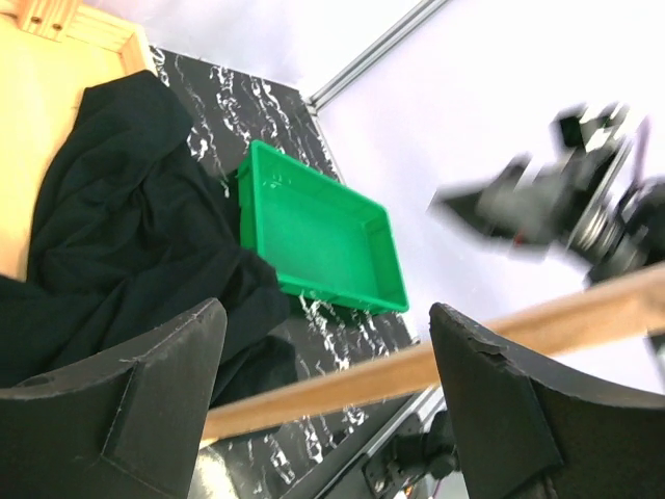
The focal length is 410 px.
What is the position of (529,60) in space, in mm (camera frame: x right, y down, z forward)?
(379, -373, 777)

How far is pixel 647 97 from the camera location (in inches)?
26.99

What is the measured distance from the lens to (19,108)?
1.491 ft

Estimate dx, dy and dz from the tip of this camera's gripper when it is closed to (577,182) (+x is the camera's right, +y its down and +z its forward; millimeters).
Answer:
(198, -76, 174)

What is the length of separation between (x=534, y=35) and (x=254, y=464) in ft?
2.866

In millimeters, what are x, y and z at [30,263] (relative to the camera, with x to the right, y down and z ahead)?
(-295, 10, 389)

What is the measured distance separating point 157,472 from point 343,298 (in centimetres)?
61.4

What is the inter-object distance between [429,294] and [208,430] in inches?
28.71

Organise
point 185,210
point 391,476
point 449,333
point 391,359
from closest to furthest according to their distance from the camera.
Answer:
point 449,333, point 391,359, point 185,210, point 391,476

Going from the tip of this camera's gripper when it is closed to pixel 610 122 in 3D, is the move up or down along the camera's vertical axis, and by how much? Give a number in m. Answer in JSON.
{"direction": "up", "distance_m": 0.143}

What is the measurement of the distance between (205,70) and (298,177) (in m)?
0.261

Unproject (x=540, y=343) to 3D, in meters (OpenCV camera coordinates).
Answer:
(0.085, 0.037, 0.165)

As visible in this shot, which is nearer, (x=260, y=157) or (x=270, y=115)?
(x=260, y=157)

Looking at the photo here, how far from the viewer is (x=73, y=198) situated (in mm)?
436

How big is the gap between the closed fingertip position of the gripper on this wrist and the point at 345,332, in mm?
599

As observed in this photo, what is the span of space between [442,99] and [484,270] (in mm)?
385

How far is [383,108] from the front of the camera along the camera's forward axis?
3.141 ft

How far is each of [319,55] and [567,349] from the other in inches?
34.50

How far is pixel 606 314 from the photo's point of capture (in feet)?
0.499

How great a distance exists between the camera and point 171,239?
1.631ft

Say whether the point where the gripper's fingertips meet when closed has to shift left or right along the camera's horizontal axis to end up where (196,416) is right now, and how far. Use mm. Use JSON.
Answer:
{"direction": "left", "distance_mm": 37}

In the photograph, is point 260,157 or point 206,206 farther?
point 260,157

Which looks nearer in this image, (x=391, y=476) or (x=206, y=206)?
(x=206, y=206)

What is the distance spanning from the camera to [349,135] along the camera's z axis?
101.9 centimetres

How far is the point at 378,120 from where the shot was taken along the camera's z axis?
0.968 m

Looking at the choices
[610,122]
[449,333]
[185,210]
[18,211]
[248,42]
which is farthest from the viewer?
[248,42]

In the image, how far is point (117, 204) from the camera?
47.2cm
